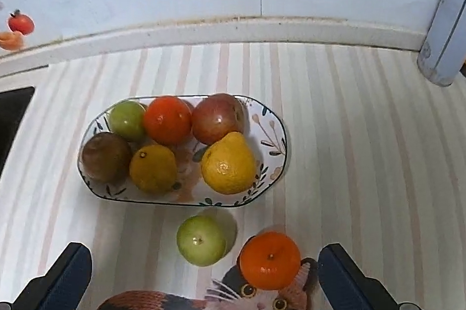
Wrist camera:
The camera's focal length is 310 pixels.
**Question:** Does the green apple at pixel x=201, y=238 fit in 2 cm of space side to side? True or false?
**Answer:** False

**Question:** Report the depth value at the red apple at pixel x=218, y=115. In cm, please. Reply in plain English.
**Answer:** Somewhere near 35.0 cm.

